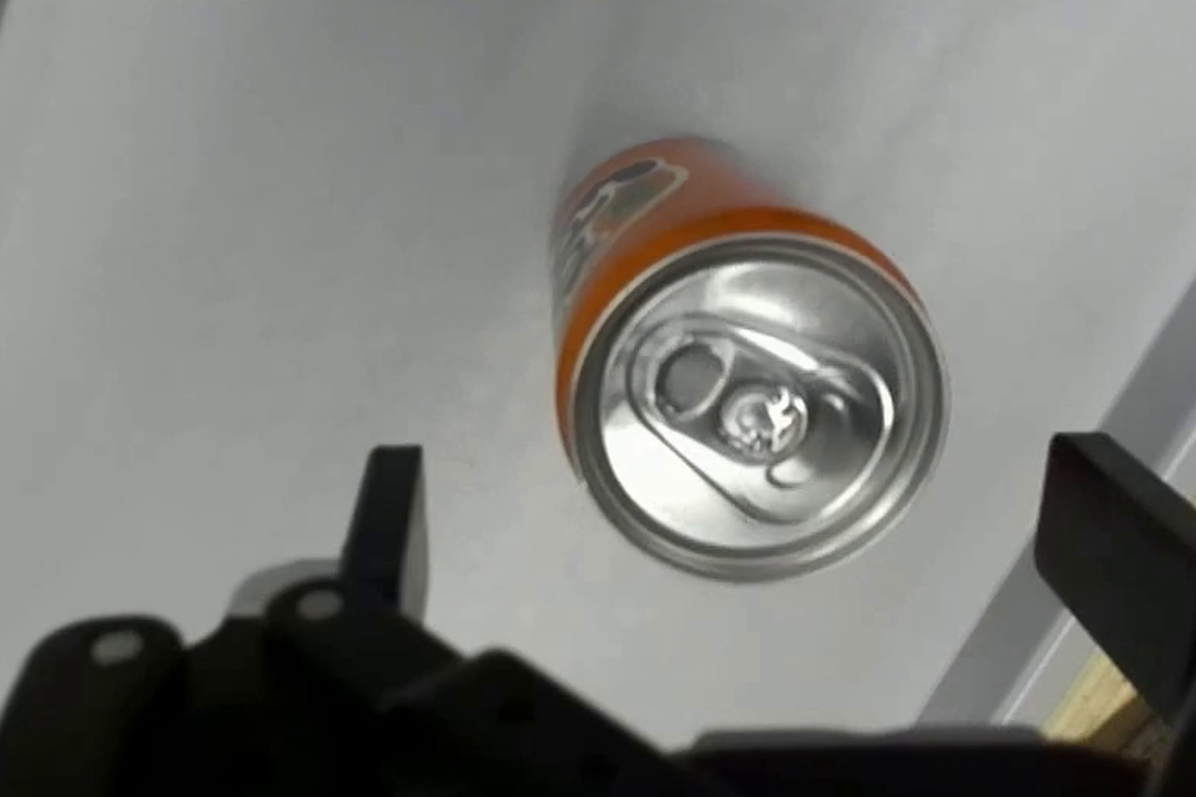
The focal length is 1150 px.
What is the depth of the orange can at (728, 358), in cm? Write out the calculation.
Physical size ≈ 5.4 cm
Endpoints: (558, 363), (939, 352)
Apparent size = sqrt((939 - 558)^2 + (363 - 352)^2) = 381 px
Distance from the camera = focal length * physical size / apparent size = 1150 * 5.4 / 381 = 16.3 cm
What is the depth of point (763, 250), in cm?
15.8
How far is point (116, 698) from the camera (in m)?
0.098
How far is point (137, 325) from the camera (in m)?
0.268
